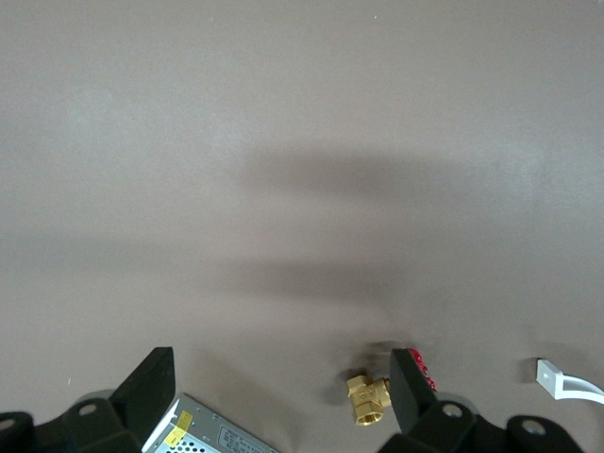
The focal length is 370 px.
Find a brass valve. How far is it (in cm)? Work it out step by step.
Position in the image: (370, 397)
Edges: (367, 376), (371, 424)
Apparent size = √((371 - 367)² + (424 - 376)²) = 48 px
True size ≈ 4.0 cm
Distance from the camera = focal length × true size / apparent size = 370 × 4.0 / 48 = 30.8 cm
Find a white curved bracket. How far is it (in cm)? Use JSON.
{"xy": [567, 383], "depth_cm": 33.7}
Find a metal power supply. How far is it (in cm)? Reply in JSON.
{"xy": [212, 431], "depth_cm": 31.7}
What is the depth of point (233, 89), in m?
0.284
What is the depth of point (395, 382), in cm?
14.1
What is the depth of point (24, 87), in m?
0.276
